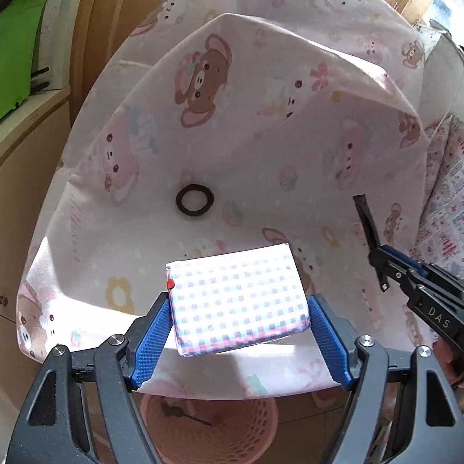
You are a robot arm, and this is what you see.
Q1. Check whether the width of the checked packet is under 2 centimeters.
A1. no

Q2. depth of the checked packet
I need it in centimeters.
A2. 10.6 centimeters

